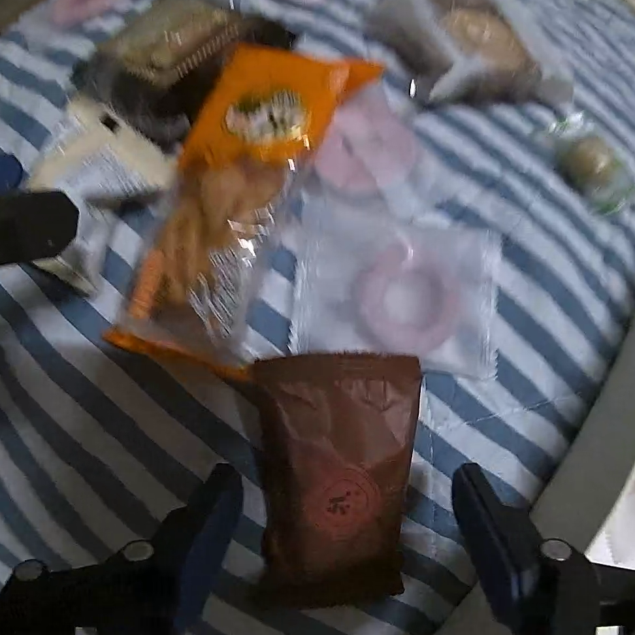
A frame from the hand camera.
From the lens, the striped blanket at (29, 410) is about 115 mm away.
The brown packet at (338, 416) lies at roughly 118 mm from the camera.
Measured across, the brown packet at (338, 416) comes to 46 mm.
